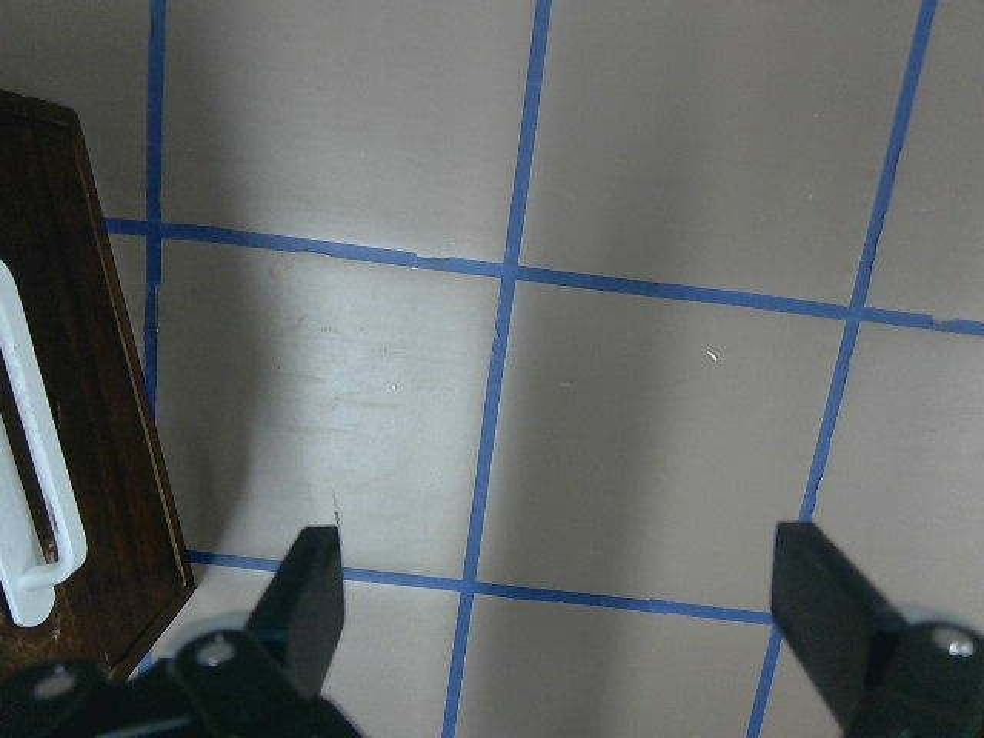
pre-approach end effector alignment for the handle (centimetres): 24.4 to the left / 10.1 down
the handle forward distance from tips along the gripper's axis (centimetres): 16.2
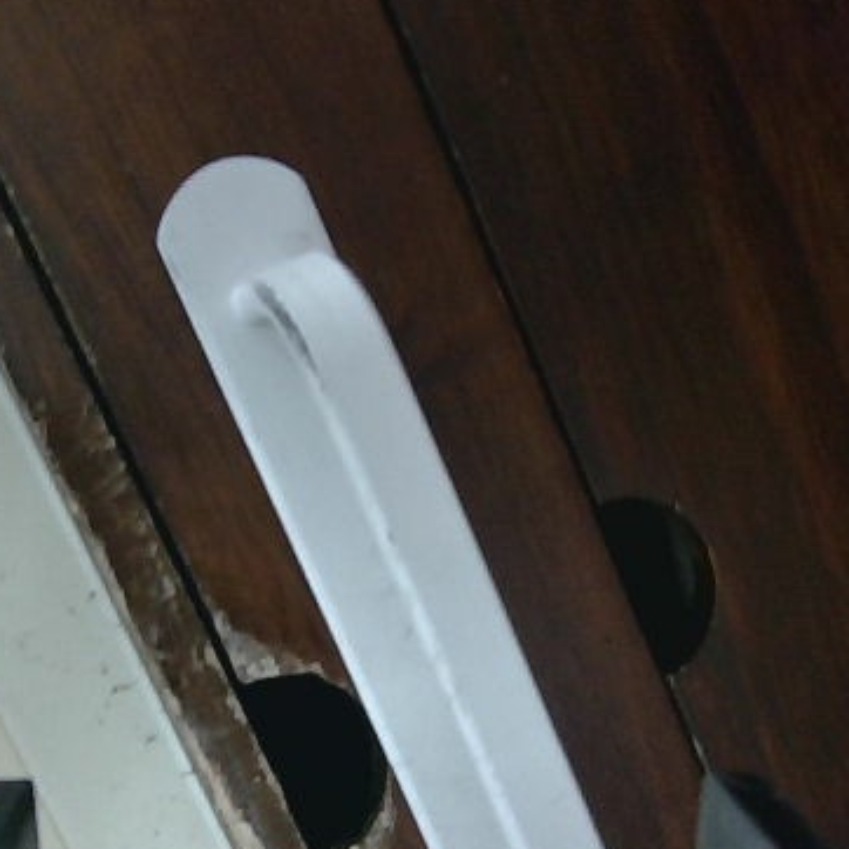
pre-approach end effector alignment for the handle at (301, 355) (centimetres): 1.0 to the left / 5.8 up
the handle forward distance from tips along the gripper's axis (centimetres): 2.4
